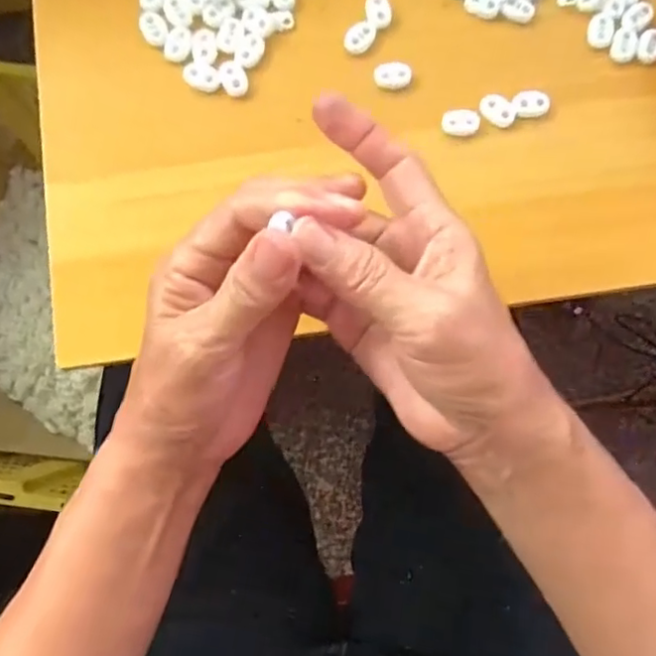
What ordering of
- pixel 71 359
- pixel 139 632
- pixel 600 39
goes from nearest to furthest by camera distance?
pixel 139 632 → pixel 71 359 → pixel 600 39

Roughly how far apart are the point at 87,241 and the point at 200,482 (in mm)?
161

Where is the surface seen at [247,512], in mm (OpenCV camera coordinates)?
(-68, 155, 499)

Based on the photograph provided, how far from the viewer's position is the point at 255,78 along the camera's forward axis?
364 mm

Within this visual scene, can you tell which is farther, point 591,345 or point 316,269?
point 591,345

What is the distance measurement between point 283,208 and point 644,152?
25.7 cm

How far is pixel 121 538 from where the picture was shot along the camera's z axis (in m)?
0.262

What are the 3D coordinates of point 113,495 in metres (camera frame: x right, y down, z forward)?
(-0.093, 0.073, 0.257)

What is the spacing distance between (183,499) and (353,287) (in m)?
0.132

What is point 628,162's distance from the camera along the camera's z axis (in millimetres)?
364

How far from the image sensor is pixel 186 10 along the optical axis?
0.366 meters

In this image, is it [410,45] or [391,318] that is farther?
[410,45]

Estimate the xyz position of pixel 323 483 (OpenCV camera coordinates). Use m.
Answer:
(-0.007, 0.220, 0.842)

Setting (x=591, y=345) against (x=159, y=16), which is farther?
(x=591, y=345)

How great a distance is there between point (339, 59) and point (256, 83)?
0.179 feet

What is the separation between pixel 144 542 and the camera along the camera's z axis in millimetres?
268

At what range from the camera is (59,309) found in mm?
336

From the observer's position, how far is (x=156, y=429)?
9.68 inches

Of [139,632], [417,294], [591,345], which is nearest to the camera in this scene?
[417,294]

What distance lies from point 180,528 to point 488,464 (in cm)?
14.7

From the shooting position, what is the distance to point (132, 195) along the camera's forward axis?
0.353 meters

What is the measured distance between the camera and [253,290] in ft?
0.734

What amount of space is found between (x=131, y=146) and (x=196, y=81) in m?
0.056
